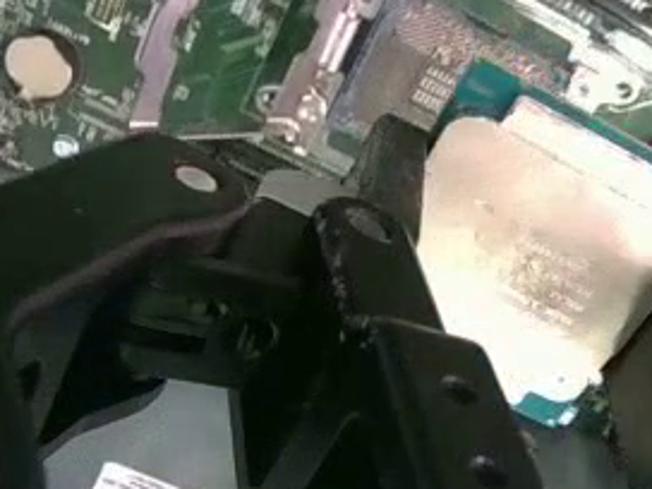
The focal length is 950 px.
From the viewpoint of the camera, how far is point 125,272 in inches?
3.68

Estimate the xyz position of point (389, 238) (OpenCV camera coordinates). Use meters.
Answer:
(0.008, -0.001, 0.112)

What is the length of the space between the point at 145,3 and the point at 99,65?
0.026 m

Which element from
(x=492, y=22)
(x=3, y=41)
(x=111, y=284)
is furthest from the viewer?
(x=3, y=41)

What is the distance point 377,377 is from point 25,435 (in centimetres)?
3.0

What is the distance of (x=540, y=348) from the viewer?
15.0 centimetres

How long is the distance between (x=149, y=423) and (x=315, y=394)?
17.5cm

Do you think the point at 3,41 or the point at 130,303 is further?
the point at 3,41

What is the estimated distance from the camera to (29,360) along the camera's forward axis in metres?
0.085

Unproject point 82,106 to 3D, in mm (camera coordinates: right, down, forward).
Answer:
(-76, -43, 317)

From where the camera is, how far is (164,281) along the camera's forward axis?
10.2 centimetres

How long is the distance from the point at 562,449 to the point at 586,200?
0.220 metres

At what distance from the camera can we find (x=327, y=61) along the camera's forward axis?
0.289 m

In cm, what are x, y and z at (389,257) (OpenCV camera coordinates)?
(0.7, 0.2, 10.7)

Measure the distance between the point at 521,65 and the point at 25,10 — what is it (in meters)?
0.151

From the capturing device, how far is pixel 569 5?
0.907 feet

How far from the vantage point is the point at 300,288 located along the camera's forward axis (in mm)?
107

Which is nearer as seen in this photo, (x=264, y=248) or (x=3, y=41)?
(x=264, y=248)

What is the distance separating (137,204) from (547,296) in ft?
0.233

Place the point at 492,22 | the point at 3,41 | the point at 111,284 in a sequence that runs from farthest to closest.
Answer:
the point at 3,41
the point at 492,22
the point at 111,284

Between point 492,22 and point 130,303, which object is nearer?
point 130,303

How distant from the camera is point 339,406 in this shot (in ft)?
0.301

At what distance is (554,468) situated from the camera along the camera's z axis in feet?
1.062
